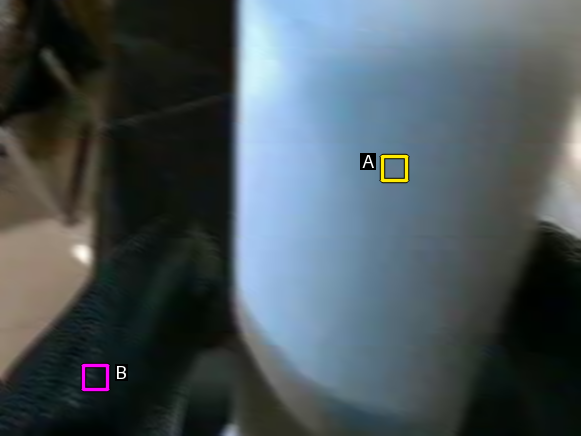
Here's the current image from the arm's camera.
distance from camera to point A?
The camera is 0.060 m from point A.
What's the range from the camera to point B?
About 0.067 m from the camera.
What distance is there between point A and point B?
I'd say 0.040 m.
